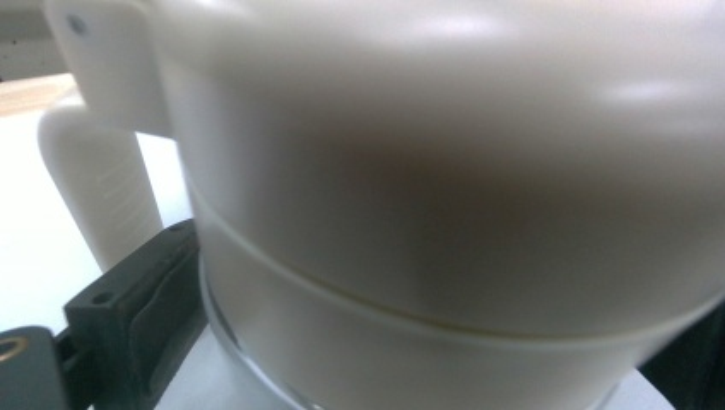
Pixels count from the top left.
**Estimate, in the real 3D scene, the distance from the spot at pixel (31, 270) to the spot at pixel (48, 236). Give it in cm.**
1.9cm

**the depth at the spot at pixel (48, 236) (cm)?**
14.7cm

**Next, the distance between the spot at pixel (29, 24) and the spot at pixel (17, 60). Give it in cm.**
10.4cm

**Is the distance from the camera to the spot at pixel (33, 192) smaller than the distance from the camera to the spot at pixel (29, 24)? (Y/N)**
Y

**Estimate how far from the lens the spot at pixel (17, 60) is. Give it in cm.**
101.7cm

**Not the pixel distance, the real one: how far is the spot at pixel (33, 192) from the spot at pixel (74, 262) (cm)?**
5.6cm

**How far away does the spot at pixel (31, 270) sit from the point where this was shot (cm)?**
13.3cm

